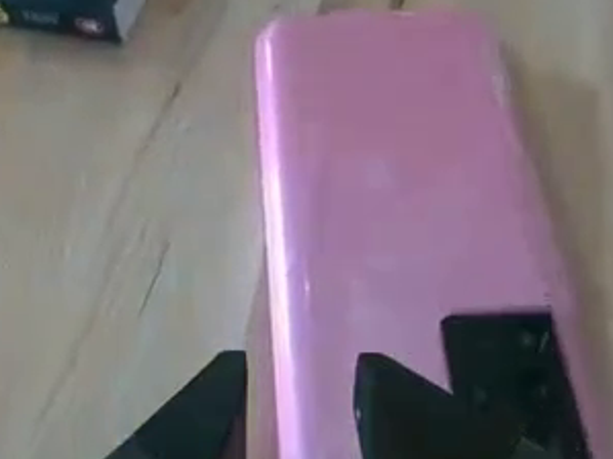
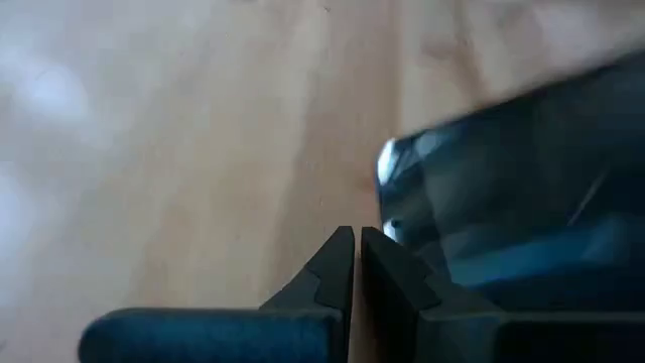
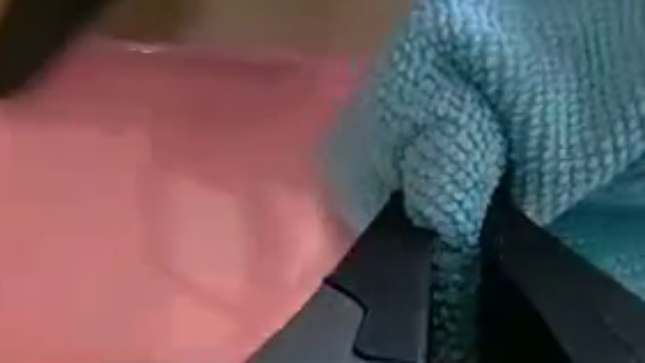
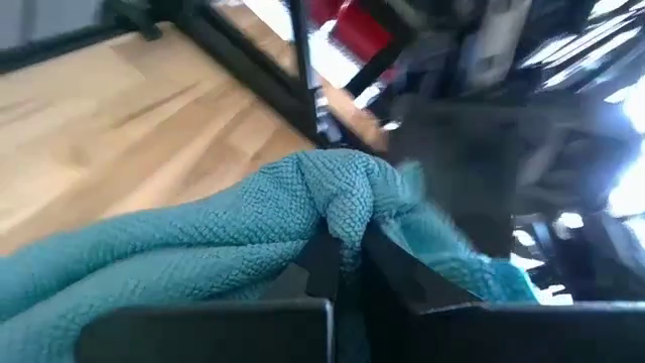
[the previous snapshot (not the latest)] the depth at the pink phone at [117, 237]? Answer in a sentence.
The image puts the pink phone at [117, 237] at a depth of 15.8 centimeters.

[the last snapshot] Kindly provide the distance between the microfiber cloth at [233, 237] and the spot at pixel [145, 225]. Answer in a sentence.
The direct distance between the microfiber cloth at [233, 237] and the spot at pixel [145, 225] works out to 2.4 centimeters.

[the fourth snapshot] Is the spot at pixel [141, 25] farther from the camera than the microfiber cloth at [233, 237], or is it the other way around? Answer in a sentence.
Of the spot at pixel [141, 25] and the microfiber cloth at [233, 237], the one with the larger depth is the spot at pixel [141, 25].

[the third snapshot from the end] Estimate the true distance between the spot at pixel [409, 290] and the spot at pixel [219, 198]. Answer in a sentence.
The estimated distance from the spot at pixel [219, 198] to the spot at pixel [409, 290] is 7.5 centimeters.

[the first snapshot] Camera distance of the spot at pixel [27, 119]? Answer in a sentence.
The spot at pixel [27, 119] lies at roughly 19.9 centimeters from the camera.

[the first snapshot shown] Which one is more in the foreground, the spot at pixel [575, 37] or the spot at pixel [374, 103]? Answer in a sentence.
Of the spot at pixel [374, 103] and the spot at pixel [575, 37], the one nearer the lens is the spot at pixel [374, 103].

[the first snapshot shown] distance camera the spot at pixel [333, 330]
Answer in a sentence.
Seen from the camera, the spot at pixel [333, 330] lies at a depth of 15.6 centimeters.

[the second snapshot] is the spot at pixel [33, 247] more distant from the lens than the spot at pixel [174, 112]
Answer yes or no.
No.

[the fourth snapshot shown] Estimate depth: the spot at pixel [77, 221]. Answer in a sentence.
Relative to the camera, the spot at pixel [77, 221] sits at a depth of 22.0 centimeters.

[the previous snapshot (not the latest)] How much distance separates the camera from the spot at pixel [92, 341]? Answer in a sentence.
In camera coordinates, the spot at pixel [92, 341] has a depth of 15.0 centimeters.

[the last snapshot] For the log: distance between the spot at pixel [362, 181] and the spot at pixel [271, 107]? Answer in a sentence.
The distance separating the spot at pixel [362, 181] and the spot at pixel [271, 107] is roughly 32.8 centimeters.

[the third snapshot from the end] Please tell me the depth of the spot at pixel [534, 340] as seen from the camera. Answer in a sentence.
Along the camera's viewing axis, the spot at pixel [534, 340] is 3.5 centimeters out.

